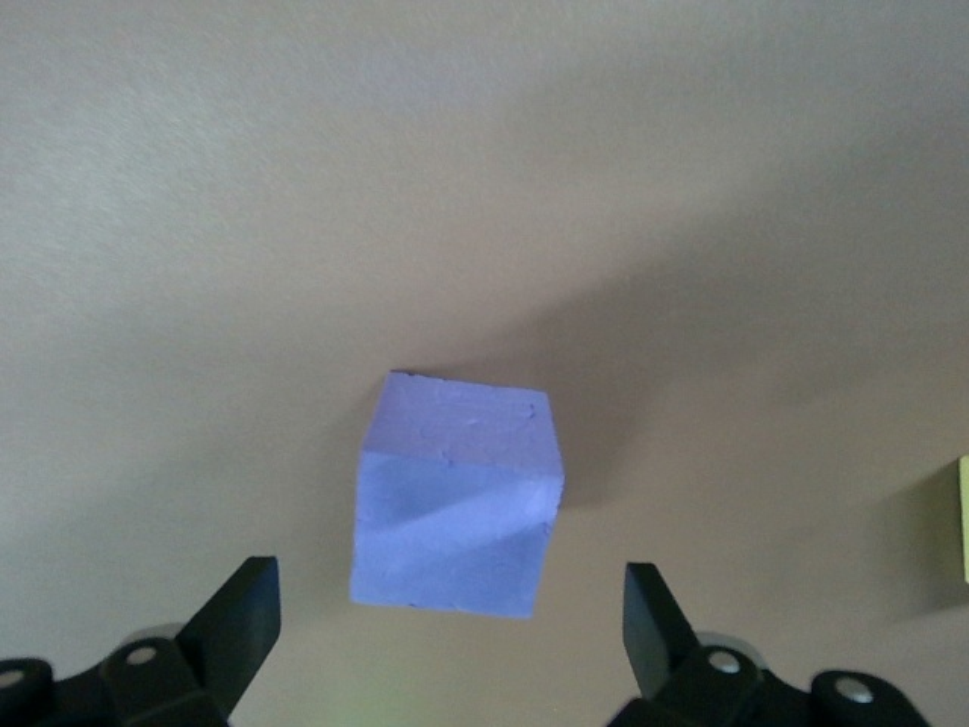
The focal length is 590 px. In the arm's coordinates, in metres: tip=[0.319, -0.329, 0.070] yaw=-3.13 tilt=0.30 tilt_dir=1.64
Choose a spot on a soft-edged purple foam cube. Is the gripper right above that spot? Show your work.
Soft-edged purple foam cube: at (453, 492)
Going straight down, the gripper lands at: (454, 542)
Gap right in the image ≈ 0.000 m
Gap up in the image ≈ 0.018 m
Image right, in the arm's axes = (cos(yaw), sin(yaw)) = (cos(-3.13), sin(-3.13)) = (-1.000, -0.012)
Image up, in the arm's axes = (-sin(yaw), cos(yaw)) = (0.012, -1.000)
Move = gap right * image right + gap up * image up = 0.000 * (-1.000, -0.012) + 0.018 * (0.012, -1.000) = (0.000, -0.018) m
New position = tip + move = (0.319, -0.329) + (0.000, -0.018) = (0.319, -0.347) m
Distance to move = sqrt(0.000^2 + (-0.018)^2) = 0.018 m
Lined up (within 0.02 m)? 0.018 < 0.02, so yes
